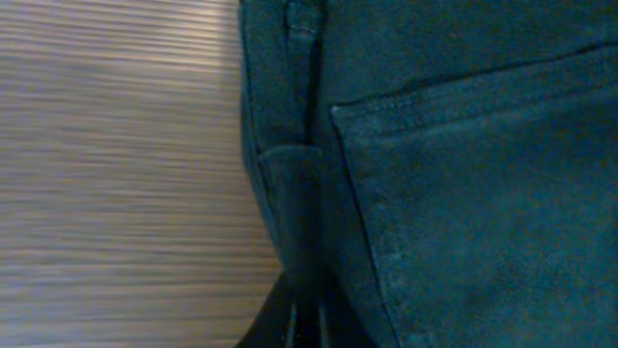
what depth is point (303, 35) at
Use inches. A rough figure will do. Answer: 4
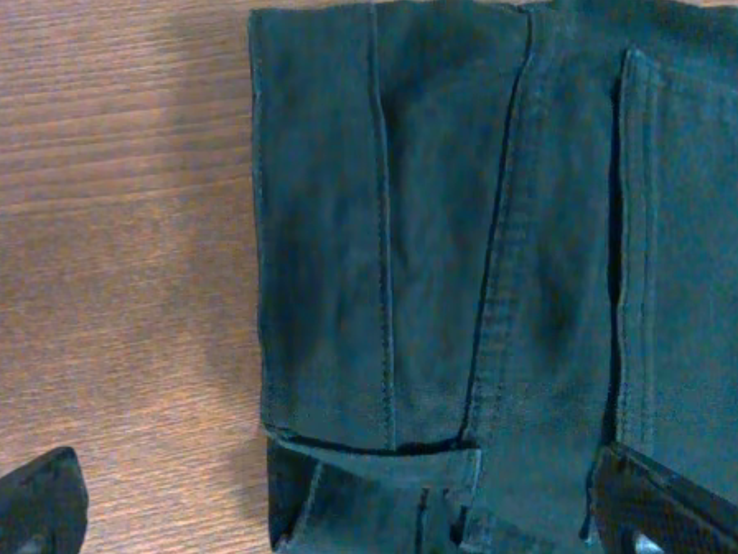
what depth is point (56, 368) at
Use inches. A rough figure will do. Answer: 7
